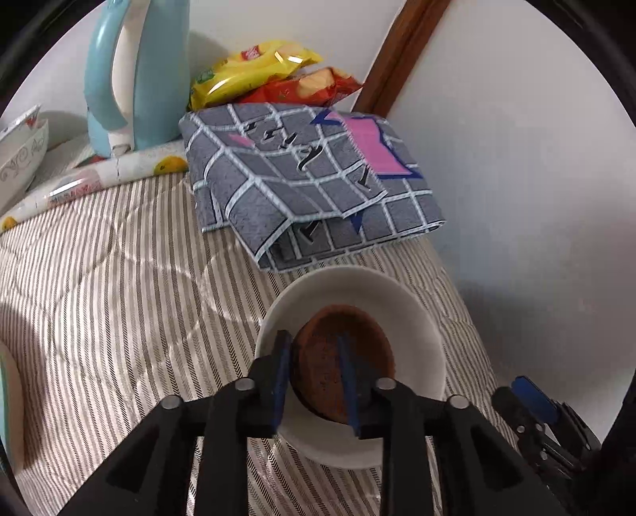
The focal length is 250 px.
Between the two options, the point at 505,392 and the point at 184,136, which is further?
the point at 184,136

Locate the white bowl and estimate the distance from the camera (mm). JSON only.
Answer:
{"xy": [417, 313], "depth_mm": 158}

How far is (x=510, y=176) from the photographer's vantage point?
0.251m

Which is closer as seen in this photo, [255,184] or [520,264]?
[255,184]

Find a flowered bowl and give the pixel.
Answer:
(20, 158)

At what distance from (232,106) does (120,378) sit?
0.264 m

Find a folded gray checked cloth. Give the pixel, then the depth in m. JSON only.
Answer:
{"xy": [310, 174], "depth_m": 0.221}

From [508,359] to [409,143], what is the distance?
444 millimetres

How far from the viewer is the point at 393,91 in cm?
37.5

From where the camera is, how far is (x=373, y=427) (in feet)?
0.210

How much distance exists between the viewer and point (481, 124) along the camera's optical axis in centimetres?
26.1

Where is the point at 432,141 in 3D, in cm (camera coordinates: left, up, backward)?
(-21.6, 24.6, -35.9)

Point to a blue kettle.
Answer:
(134, 75)

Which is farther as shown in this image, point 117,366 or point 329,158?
point 329,158

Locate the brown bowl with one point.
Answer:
[350,341]

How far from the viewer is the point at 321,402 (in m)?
0.117

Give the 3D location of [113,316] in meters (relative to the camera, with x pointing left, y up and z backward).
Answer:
(0.155, -0.031, -0.141)

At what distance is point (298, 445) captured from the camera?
0.098 metres

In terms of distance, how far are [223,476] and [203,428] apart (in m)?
0.029

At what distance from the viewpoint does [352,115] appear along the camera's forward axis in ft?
0.866

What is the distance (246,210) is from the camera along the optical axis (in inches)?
6.09

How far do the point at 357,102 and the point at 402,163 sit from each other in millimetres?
290

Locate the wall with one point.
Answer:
[516, 178]
